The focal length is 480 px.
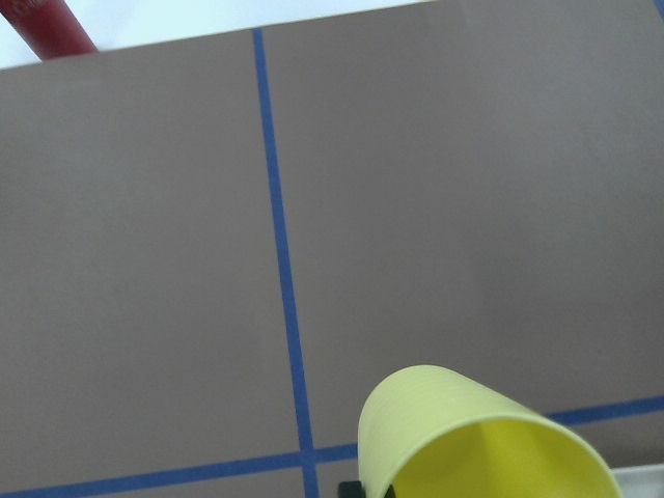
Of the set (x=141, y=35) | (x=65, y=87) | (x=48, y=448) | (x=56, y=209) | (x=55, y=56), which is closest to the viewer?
(x=48, y=448)

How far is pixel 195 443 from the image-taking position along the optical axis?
1.167 ft

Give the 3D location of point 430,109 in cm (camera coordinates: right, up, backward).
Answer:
(9.0, 13.1, -44.6)

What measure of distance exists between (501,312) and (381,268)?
10.0cm

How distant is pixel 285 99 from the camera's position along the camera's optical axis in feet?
1.503

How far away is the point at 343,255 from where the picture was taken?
40.0 cm

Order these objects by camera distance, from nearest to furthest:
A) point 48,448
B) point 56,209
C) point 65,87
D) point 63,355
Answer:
1. point 48,448
2. point 63,355
3. point 56,209
4. point 65,87

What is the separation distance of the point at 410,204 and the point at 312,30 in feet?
0.701

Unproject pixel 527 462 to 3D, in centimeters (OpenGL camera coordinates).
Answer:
(7.7, -8.3, -18.9)

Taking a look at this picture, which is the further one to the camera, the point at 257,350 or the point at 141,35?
the point at 141,35

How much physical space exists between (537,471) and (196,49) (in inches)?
18.39

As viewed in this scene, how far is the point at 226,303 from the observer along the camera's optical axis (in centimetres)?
39.1

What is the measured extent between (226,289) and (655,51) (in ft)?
1.495

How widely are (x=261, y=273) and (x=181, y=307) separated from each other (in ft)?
0.232

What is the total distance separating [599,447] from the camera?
341mm

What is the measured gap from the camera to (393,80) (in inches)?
18.08

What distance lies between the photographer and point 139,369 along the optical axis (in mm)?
376

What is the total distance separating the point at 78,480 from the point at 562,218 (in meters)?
0.429

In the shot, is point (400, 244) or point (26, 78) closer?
point (400, 244)

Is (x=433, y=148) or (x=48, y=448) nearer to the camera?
(x=48, y=448)

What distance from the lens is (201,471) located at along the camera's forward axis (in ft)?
1.144

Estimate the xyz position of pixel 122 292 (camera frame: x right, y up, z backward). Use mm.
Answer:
(-173, -33, -399)

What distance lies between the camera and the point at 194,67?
47.5cm
